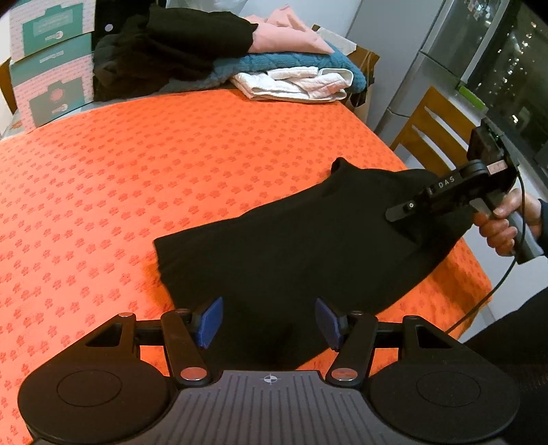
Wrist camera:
Could you estimate how far pixel (77,207) is from the camera (metres)?
=> 0.24
For this photo, is pixel (261,328) or pixel (302,113) closer to the camera?
=> pixel (261,328)
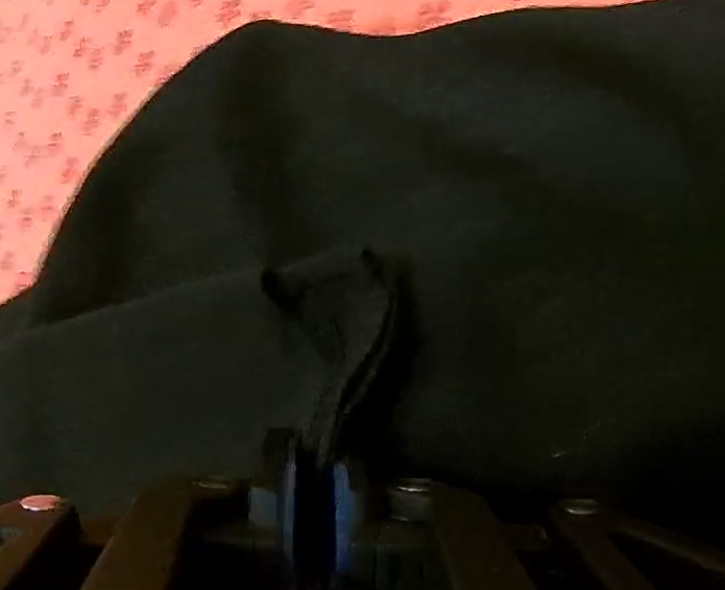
Could you estimate how far pixel (177,526) is from the camera (metres)?
=> 0.09
For this photo, is pixel (406,417) or pixel (23,80) closer to the camera?
=> pixel (406,417)
